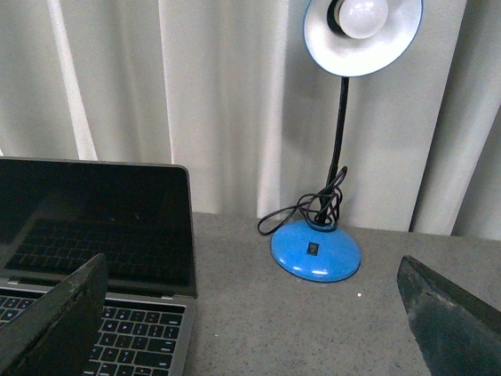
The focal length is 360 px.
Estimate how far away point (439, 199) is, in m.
0.576
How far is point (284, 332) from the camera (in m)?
0.434
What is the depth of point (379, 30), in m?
0.379
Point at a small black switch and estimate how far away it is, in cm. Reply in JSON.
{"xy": [314, 248], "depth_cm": 52.7}
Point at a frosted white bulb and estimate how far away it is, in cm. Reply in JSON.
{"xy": [361, 12], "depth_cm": 36.0}
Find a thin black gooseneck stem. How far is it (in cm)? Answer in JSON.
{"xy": [340, 127], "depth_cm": 49.9}
